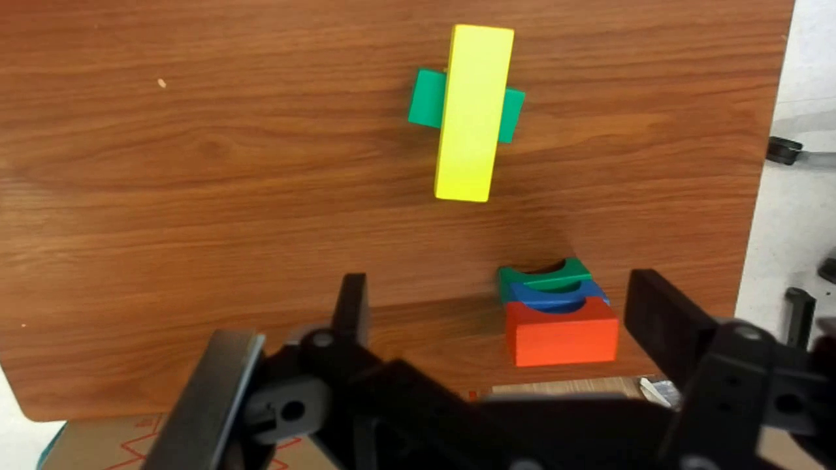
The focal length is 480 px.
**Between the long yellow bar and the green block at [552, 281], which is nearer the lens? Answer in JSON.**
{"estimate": "long yellow bar"}

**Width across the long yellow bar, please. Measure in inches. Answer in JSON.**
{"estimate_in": 1.2}

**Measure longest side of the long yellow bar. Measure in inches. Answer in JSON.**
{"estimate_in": 3.6}

